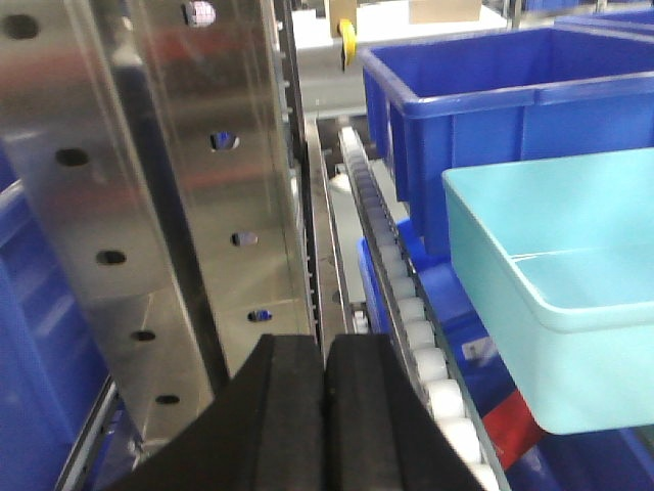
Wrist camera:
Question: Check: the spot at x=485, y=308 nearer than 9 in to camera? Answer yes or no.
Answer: No

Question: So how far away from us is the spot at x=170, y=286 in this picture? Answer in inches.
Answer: About 9.9 in.

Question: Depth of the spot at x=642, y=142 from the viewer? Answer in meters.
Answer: Estimated at 0.481 m.

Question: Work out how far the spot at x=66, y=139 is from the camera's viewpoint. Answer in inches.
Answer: Maybe 8.2 in.

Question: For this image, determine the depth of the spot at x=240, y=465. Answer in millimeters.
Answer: Maybe 72 mm.

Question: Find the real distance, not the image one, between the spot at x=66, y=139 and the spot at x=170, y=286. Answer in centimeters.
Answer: Roughly 8.4 cm in a straight line.

